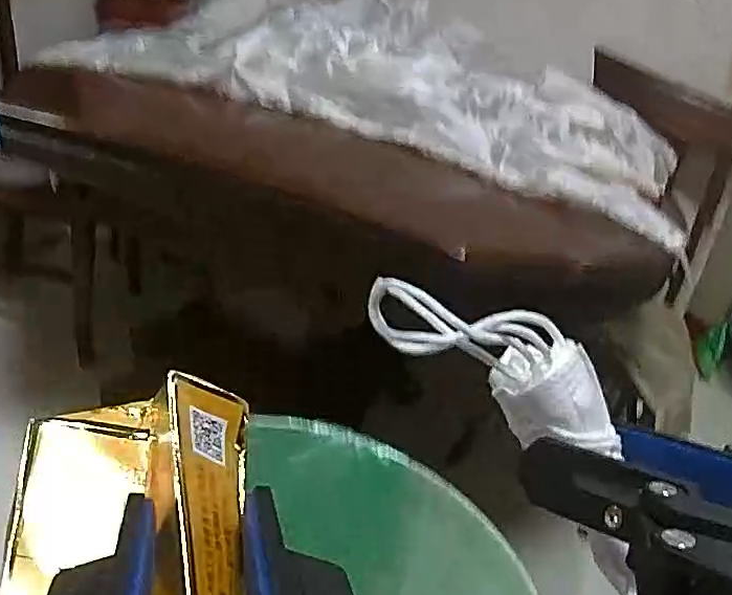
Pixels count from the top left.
<question>Compute the depth of the point at (x=485, y=572) in camera coordinates. Round it. Reply in plain English.</question>
<answer>The camera is 30 cm from the point at (x=485, y=572).</answer>
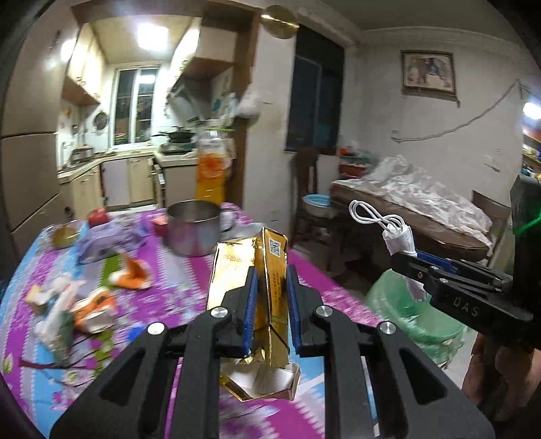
<question>Compute the depth of the point at (x=385, y=63) in camera coordinates. Round it. Reply in plain English.</question>
<answer>The camera is 146 cm from the point at (x=385, y=63).</answer>
